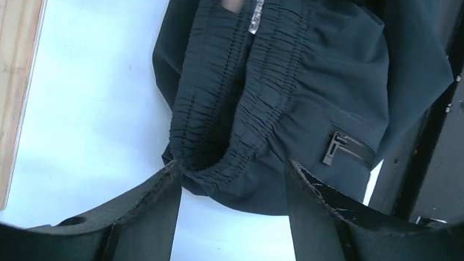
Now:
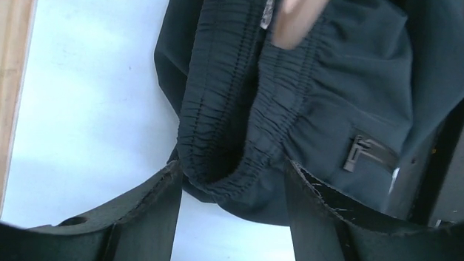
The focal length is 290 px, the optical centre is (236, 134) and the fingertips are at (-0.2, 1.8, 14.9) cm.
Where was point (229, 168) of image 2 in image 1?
[216, 159]
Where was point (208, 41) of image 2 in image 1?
[200, 44]
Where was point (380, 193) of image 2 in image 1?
[357, 187]
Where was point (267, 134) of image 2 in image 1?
[253, 130]
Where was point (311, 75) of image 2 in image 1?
[295, 76]
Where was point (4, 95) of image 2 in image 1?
[13, 91]
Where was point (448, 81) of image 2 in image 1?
[421, 85]
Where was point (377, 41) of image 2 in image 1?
[357, 47]
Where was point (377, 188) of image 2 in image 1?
[354, 182]
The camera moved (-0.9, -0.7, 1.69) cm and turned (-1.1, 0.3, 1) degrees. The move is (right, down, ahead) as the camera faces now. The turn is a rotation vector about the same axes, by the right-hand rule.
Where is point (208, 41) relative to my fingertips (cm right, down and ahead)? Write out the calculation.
In image 1: (200, 44)
Lens distortion: small
With the camera's turn undone = (200, 44) rotated by (1.1, -0.3, -1) degrees = (197, 38)
Disparity in x = 197 - 208 = -11 px
Pixels from centre = 197 - 236 = -39 px
Depth = (focal length * move right - pixels from centre * move ahead) / disparity = (290 * (-0.9) - (-39) * 1.69) / (-11) = (-261 - (-65.91)) / (-11) = -195.09 / (-11) = 17.7 cm
Right of the camera = (x - centre x) * depth / focal length = (208 - 236) * 17.7 / 290 = -1.7 cm
Down from the camera = (y - centre y) * depth / focal length = (41 - 134) * 17.7 / 290 = -5.7 cm
From the fingertips = (right, down, depth) - fingertips = (-1.7, -5.7, 17.7) - (-0.2, 1.8, 14.9) = (-1.5, -7.5, 2.8) cm
Is that point where the fingertips would close? no
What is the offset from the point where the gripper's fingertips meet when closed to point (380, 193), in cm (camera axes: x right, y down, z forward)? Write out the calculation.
In image 1: (357, 187)
Lens distortion: small
With the camera's turn undone = (357, 187) rotated by (1.1, -0.3, -1) degrees = (356, 179)
Disparity in x = 356 - 380 = -24 px
Pixels from centre = 356 - 236 = 120 px
Depth = (focal length * move right - pixels from centre * move ahead) / disparity = (290 * (-0.9) - 120 * 1.69) / (-24) = (-261 - 202.8) / (-24) = -463.8 / (-24) = 19.3 cm
Right of the camera = (x - centre x) * depth / focal length = (380 - 236) * 19.3 / 290 = 9.6 cm
Down from the camera = (y - centre y) * depth / focal length = (193 - 134) * 19.3 / 290 = 3.9 cm
From the fingertips = (right, down, depth) - fingertips = (9.6, 3.9, 19.3) - (-0.2, 1.8, 14.9) = (9.8, 2.1, 4.4) cm
Is that point where the fingertips would close? no
